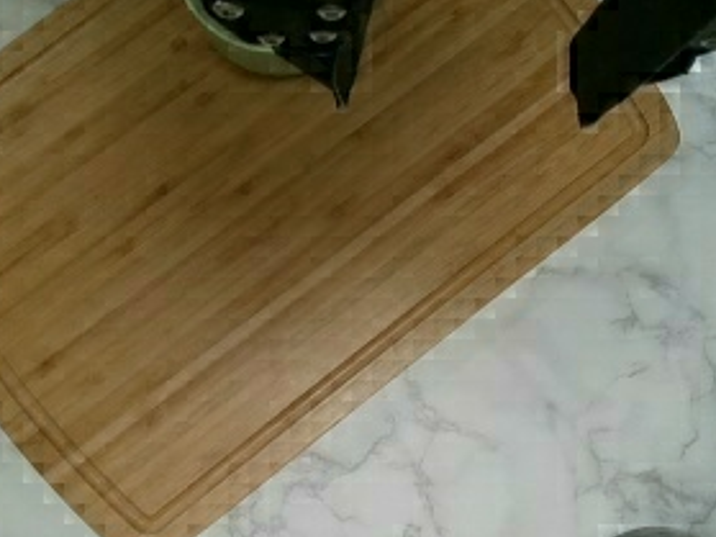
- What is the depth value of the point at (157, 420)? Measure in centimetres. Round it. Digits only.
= 44
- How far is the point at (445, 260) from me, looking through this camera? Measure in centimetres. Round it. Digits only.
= 47
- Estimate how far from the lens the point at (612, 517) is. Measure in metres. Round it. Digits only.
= 0.47
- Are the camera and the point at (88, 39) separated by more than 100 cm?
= No
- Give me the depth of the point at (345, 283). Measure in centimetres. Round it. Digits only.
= 46
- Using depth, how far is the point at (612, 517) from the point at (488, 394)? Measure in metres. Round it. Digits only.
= 0.10
